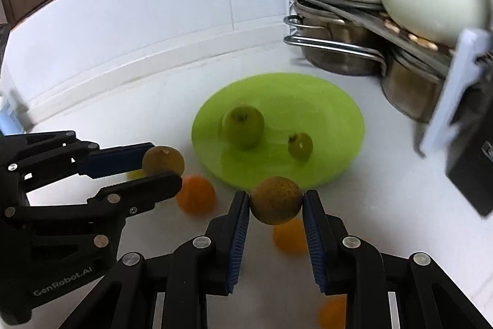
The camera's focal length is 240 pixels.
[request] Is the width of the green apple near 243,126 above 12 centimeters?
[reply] No
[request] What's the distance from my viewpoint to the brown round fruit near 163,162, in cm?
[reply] 13.8
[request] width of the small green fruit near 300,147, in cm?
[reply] 2.8
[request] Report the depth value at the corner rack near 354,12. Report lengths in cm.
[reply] 30.2
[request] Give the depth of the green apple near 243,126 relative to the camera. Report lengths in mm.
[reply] 261
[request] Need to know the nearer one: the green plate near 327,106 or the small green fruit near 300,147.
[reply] small green fruit
